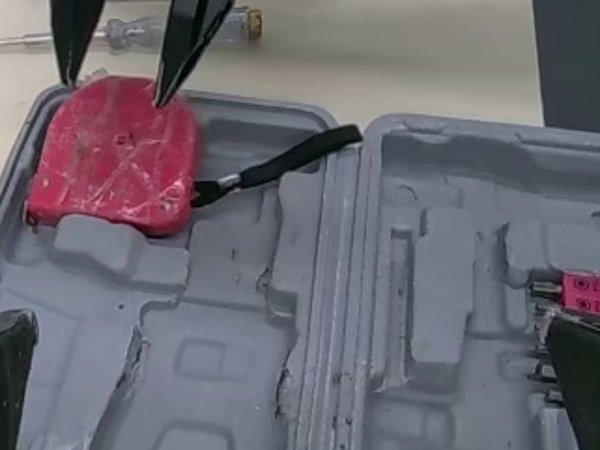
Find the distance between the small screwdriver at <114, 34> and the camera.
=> Roughly 33.1 centimeters from the viewpoint.
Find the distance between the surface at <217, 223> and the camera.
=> Roughly 26.7 centimeters from the viewpoint.
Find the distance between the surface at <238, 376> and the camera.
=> Roughly 23.1 centimeters from the viewpoint.
